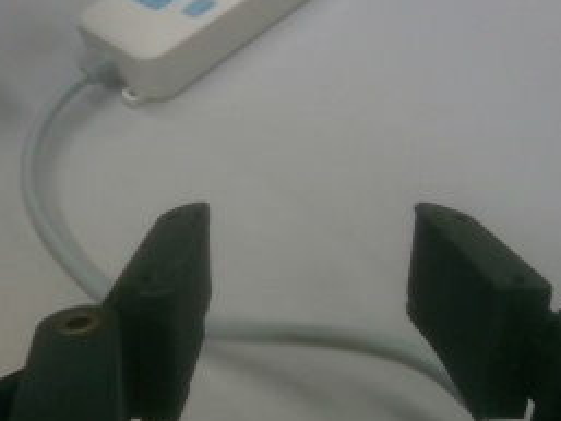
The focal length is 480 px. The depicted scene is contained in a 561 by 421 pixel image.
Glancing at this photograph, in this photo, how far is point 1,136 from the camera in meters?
0.249

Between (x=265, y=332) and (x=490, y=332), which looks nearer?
(x=490, y=332)

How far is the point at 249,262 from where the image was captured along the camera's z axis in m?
0.200

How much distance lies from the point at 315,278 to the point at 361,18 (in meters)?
0.182

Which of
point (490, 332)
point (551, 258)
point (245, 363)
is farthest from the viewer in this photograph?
point (551, 258)

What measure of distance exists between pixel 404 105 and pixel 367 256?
94 mm

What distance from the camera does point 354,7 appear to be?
0.995 ft

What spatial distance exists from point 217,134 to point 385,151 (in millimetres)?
85

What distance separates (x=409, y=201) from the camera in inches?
8.48

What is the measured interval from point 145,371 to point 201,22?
0.219m

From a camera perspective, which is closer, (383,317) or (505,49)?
(383,317)

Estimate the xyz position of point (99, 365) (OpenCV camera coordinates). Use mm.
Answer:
(-23, 20, 59)

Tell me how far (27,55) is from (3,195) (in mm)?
111

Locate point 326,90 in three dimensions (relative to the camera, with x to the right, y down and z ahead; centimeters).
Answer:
(2.5, -6.6, 25.9)

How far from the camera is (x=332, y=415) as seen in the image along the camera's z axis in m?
0.165

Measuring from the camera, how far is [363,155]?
0.759ft

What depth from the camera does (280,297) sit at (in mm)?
191

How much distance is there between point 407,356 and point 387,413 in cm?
2.2

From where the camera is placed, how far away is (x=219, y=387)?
172mm

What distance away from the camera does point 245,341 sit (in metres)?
0.181

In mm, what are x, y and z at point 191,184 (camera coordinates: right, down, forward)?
(-43, -13, 225)

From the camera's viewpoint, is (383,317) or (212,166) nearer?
(383,317)

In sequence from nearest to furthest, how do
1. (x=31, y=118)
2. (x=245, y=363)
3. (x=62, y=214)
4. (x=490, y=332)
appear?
1. (x=490, y=332)
2. (x=245, y=363)
3. (x=62, y=214)
4. (x=31, y=118)
